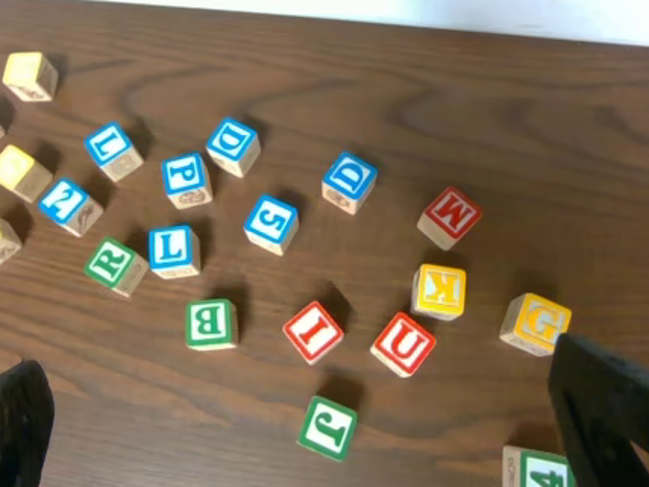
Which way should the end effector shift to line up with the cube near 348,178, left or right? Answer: Going by the photo, right.
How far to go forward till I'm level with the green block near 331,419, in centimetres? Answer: I'd say 15.2 centimetres.
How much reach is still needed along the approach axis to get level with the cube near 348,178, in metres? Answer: 0.265 metres from the fingertips.
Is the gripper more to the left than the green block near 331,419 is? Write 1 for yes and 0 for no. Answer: 1
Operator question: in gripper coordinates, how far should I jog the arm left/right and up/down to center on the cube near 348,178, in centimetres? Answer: It's 4.4 centimetres right and 5.6 centimetres down in the gripper's frame.
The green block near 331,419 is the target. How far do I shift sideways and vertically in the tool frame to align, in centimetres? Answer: It's 2.8 centimetres right and 17.3 centimetres down.
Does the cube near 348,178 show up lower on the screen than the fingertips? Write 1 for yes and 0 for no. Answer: 0.
